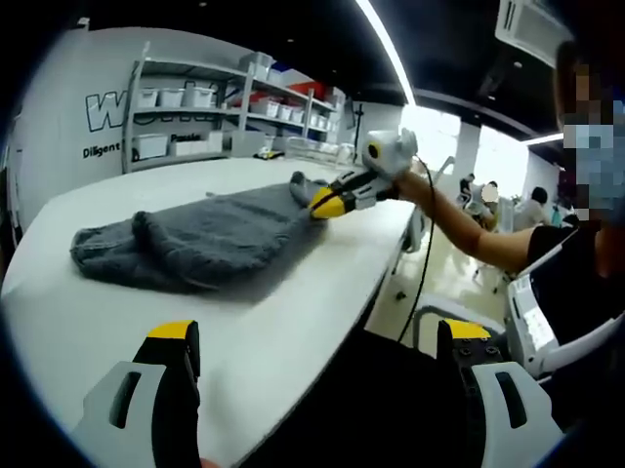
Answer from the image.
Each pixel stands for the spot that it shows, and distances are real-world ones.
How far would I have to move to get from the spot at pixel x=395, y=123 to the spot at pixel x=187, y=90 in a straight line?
5.36 metres.
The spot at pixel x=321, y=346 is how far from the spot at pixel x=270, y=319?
0.05 metres.
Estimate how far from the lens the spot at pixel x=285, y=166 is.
1.13 metres.
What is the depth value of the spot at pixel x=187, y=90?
1.58 metres.
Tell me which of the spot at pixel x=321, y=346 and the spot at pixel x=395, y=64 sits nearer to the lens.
The spot at pixel x=321, y=346.
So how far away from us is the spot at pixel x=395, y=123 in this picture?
5.09 metres.
